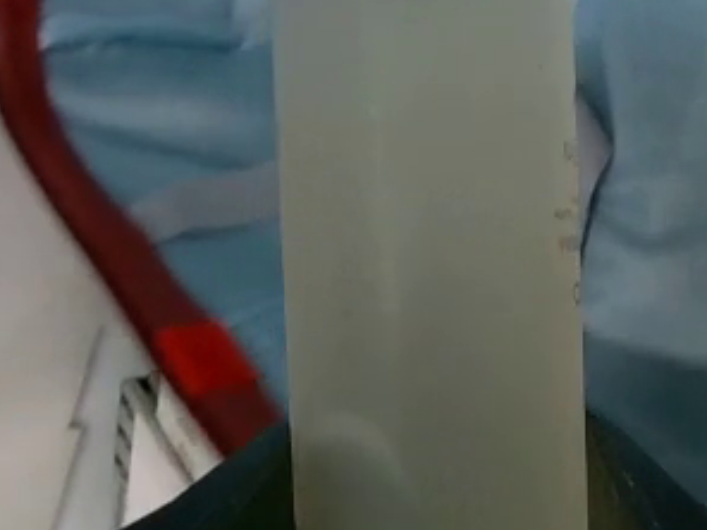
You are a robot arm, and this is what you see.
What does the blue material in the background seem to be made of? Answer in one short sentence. It seems to be made of soft fabric.
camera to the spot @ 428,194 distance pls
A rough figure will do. 0.12 metres.
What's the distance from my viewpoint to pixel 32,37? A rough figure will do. 0.41 metres.
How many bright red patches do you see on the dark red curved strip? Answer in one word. One.
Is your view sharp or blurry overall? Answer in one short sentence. The view is rather blurry, with soft edges and little fine detail.
